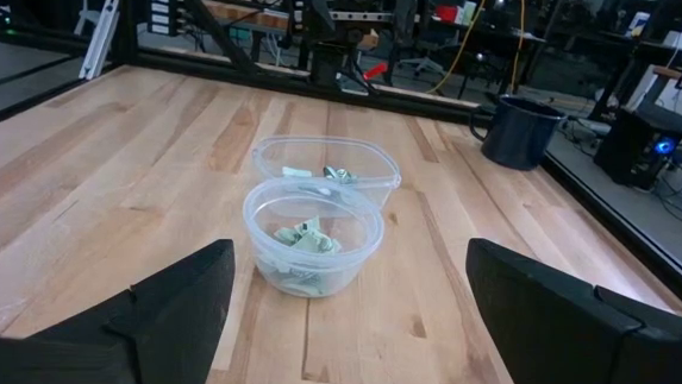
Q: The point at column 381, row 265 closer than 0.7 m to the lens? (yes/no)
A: Yes
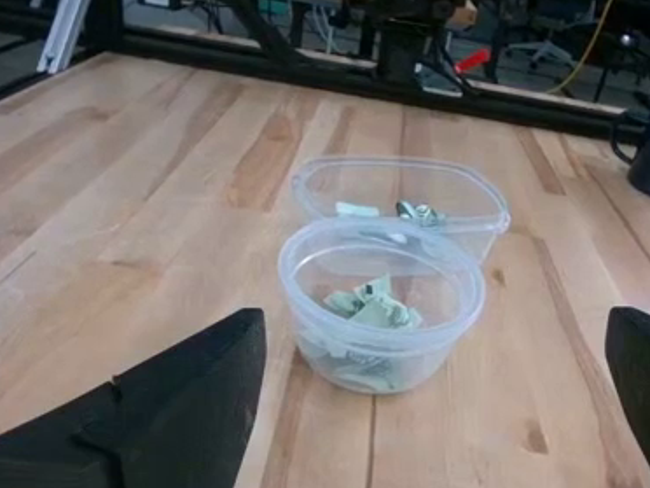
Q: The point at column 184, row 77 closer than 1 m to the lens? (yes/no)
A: Yes
